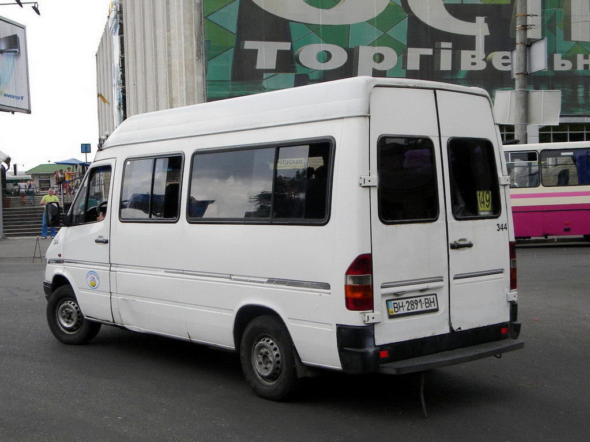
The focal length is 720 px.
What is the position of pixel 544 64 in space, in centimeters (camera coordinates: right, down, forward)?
(586, -367, 1695)

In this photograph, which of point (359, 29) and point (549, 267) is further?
point (359, 29)

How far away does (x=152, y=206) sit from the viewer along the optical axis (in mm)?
7215

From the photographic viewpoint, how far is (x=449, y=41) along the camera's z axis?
113 ft

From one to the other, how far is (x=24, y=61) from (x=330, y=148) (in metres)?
28.4

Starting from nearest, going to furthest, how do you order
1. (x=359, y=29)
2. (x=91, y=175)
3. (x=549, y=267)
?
(x=91, y=175) → (x=549, y=267) → (x=359, y=29)

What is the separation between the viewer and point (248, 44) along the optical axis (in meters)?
33.2

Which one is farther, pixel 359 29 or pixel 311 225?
pixel 359 29

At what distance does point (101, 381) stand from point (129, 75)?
60030 mm

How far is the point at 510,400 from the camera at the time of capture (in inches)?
236

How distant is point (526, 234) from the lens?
2009 cm

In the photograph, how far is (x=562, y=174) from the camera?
2022 centimetres

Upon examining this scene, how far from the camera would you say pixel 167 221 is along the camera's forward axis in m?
6.99

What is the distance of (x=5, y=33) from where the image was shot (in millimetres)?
29359

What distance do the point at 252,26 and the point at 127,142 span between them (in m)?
26.8

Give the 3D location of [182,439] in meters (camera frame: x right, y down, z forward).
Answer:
(-0.79, 1.54, 5.09)

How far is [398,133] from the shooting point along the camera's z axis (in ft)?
18.5

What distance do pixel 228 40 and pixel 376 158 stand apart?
29.2m

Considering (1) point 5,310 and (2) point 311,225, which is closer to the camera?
(2) point 311,225

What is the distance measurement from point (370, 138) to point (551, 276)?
923 centimetres

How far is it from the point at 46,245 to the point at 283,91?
780 inches

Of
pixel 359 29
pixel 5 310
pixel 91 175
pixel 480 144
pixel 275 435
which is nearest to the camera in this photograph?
pixel 275 435

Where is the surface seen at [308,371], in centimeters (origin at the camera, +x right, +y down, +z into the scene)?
(11, 121, 579)
